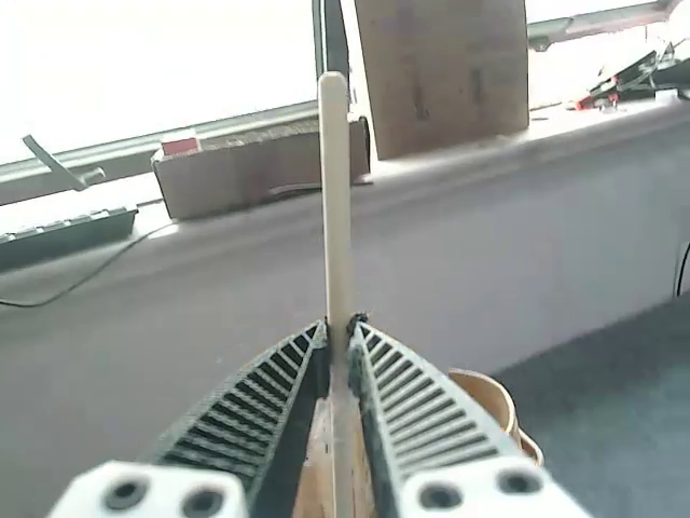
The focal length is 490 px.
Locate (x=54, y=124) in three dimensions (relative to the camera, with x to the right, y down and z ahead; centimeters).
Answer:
(-40.3, -18.4, 67.8)

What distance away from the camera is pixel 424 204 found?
0.499 m

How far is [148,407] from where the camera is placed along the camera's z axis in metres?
0.449

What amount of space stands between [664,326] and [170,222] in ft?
1.977

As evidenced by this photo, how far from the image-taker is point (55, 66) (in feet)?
2.117

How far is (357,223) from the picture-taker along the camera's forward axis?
477mm

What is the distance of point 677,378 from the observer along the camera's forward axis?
523 mm

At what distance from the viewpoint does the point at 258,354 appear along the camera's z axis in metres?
0.475

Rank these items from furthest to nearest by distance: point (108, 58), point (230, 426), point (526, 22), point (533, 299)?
1. point (108, 58)
2. point (533, 299)
3. point (526, 22)
4. point (230, 426)

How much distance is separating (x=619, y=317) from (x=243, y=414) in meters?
0.679

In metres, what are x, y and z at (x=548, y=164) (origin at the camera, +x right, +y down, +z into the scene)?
(0.228, -0.104, 0.546)

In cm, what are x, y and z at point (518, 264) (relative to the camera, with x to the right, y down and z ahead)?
(20.2, 0.9, 56.8)

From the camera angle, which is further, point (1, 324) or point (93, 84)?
point (93, 84)

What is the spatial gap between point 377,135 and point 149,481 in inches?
18.95

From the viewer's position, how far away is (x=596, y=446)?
46.0 cm

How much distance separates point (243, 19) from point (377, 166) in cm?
37.1

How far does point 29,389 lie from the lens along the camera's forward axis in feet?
1.338

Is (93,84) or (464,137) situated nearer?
(464,137)

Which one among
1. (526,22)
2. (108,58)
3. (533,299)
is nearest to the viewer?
(526,22)

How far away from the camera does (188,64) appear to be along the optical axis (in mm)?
707

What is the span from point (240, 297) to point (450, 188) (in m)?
0.235

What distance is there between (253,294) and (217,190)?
10.8 cm
